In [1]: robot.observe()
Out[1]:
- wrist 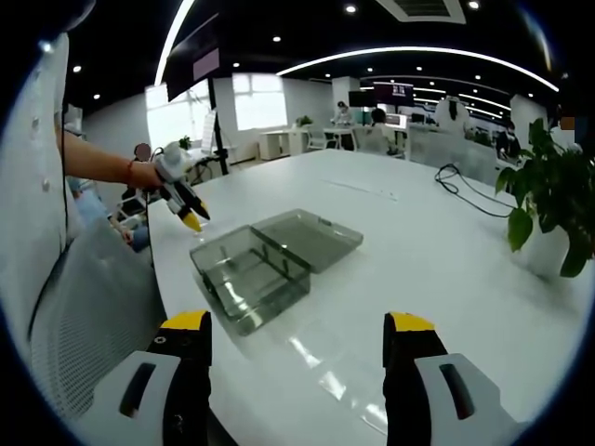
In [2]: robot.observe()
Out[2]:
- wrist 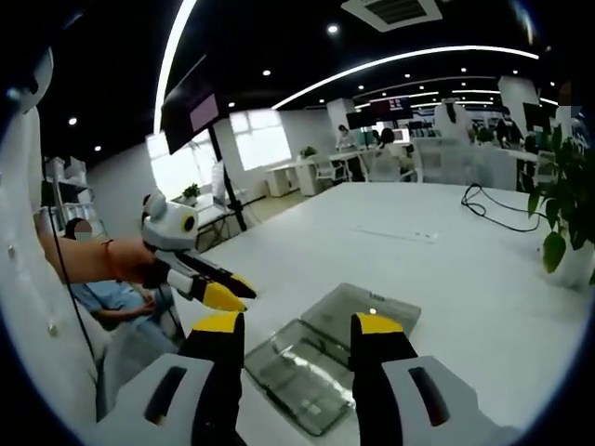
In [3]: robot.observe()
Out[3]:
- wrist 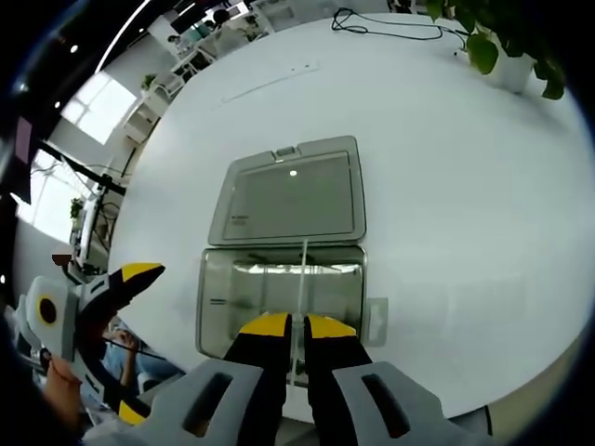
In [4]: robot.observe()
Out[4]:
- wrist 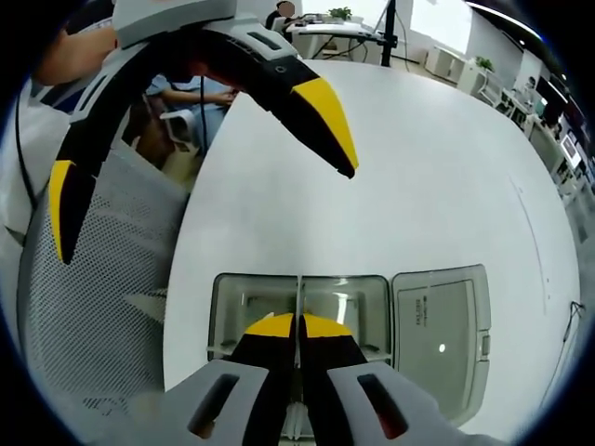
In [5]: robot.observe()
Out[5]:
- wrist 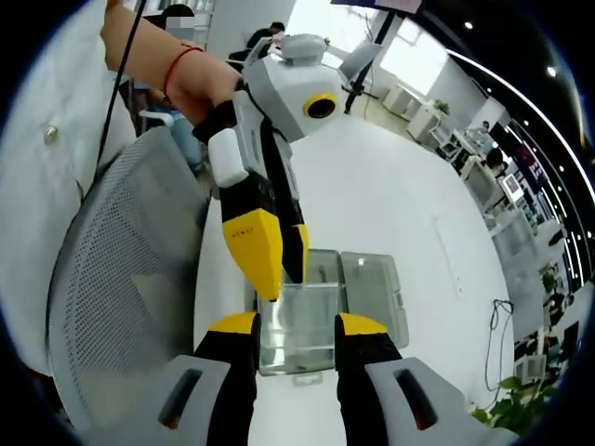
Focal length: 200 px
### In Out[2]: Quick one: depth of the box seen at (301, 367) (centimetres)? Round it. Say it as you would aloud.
Twenty-four centimetres

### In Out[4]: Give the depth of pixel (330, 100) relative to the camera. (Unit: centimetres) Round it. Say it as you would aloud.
Eight centimetres

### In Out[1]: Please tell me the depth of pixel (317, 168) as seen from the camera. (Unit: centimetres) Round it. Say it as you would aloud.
Eighty-two centimetres

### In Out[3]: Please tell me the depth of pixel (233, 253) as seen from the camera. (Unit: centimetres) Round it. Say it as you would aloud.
Twenty centimetres

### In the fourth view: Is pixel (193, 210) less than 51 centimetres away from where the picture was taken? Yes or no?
Yes

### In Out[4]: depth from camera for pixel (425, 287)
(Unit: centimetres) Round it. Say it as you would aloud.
Twelve centimetres

